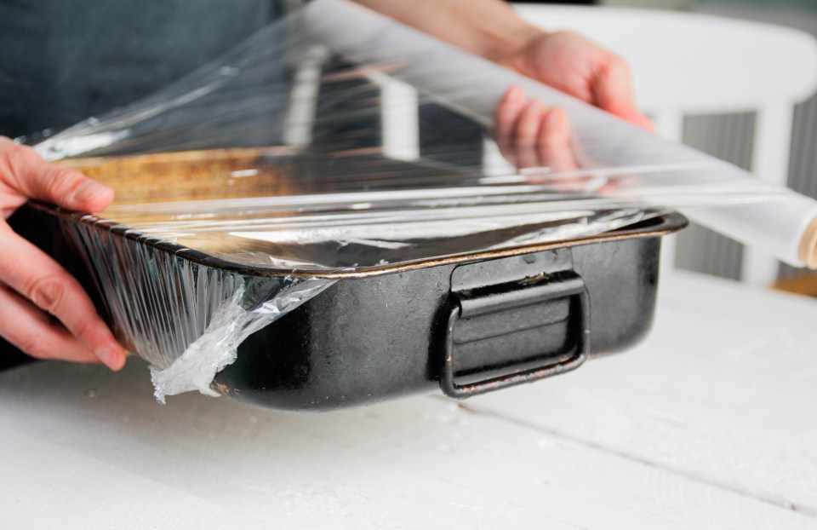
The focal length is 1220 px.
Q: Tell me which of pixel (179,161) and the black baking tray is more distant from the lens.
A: Pixel (179,161)
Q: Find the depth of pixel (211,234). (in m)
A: 0.770 m
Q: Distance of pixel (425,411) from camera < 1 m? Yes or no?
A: Yes
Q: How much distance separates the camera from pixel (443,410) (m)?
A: 0.872 m
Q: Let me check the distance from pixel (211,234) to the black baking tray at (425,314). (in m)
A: 0.153 m
